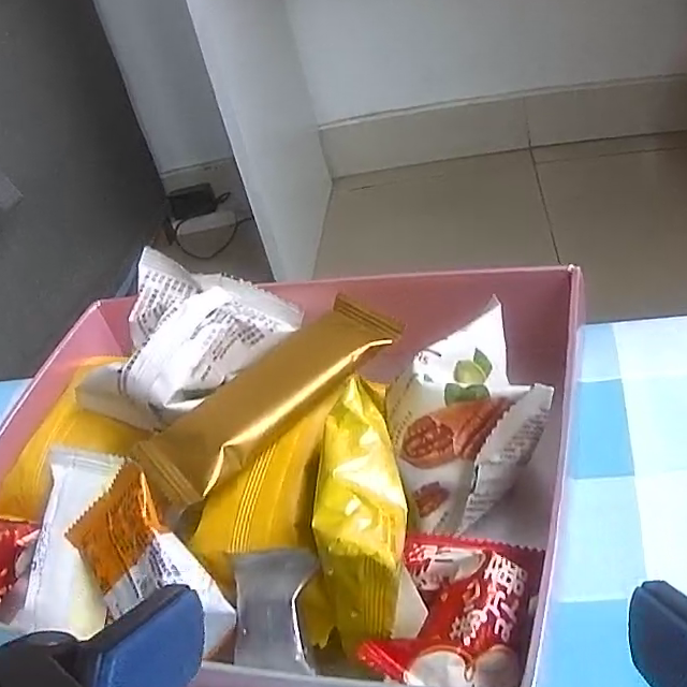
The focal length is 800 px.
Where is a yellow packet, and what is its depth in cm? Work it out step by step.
Position in the image: (359, 505)
Opposite edges: (314, 511), (406, 520)
Apparent size = √((406 - 314)² + (520 - 511)²) = 92 px
Real size ≈ 2.8 cm
Depth = focal length × real size / apparent size = 800 × 2.8 / 92 = 24.3 cm
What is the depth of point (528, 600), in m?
0.24
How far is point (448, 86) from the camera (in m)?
1.19
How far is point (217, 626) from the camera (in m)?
0.25
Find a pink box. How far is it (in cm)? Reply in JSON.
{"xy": [543, 302], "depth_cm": 34.0}
